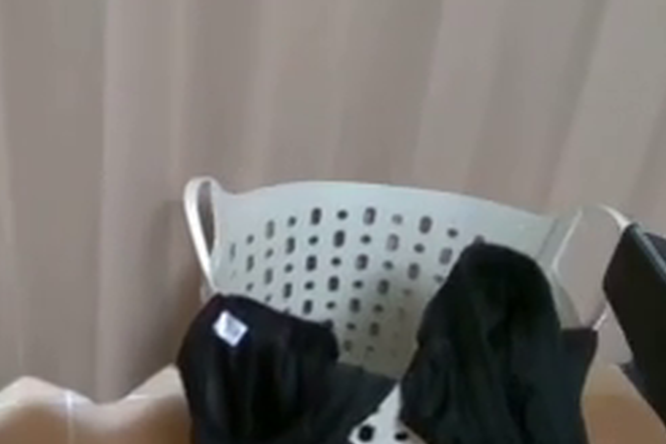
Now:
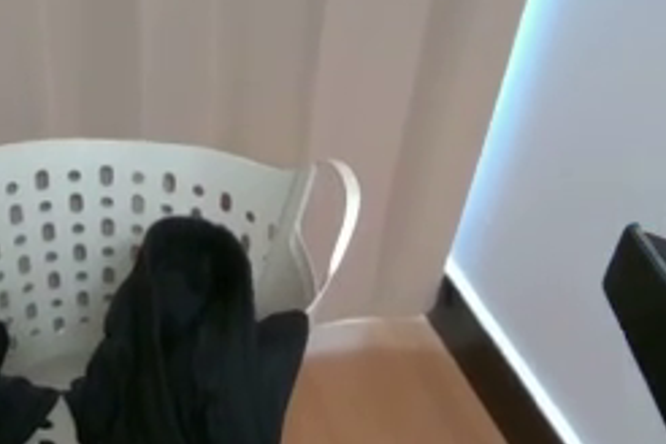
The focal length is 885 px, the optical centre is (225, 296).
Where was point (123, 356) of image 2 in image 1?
[447, 353]
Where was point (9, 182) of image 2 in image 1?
[290, 216]
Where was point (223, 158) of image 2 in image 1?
[480, 204]
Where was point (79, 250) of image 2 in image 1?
[333, 281]
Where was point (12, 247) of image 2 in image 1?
[281, 274]
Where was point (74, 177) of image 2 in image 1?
[342, 216]
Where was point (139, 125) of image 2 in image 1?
[406, 175]
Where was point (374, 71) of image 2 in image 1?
[615, 140]
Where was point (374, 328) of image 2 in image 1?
hidden
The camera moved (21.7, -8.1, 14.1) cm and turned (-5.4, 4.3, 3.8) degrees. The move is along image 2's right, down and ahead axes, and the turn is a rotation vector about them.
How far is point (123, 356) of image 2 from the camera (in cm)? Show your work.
In image 1: (447, 353)
Lens distortion: small
With the camera's turn undone = (447, 353) rotated by (5.4, -4.3, -3.8) degrees = (378, 257)
Shift in x = 378 - 123 = 255 px
Pixels from centre = 378 - 225 = 153 px
Depth = (focal length · move right - pixels from centre · move ahead) / shift = (885 · 21.7 - 153 · 14.1) / 255 = (19204.5 - 2157.3) / 255 = 17047.2 / 255 = 66.9 cm
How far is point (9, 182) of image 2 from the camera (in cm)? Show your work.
In image 1: (290, 216)
Lens distortion: small
With the camera's turn undone = (290, 216) rotated by (5.4, -4.3, -3.8) degrees = (216, 129)
Shift in x = 216 - 9 = 207 px
Pixels from centre = 216 - 225 = -9 px
Depth = (focal length · move right - pixels from centre · move ahead) / shift = (885 · 21.7 - (-9) · 14.1) / 207 = (19204.5 - (-126.9)) / 207 = 19331.4 / 207 = 93.4 cm
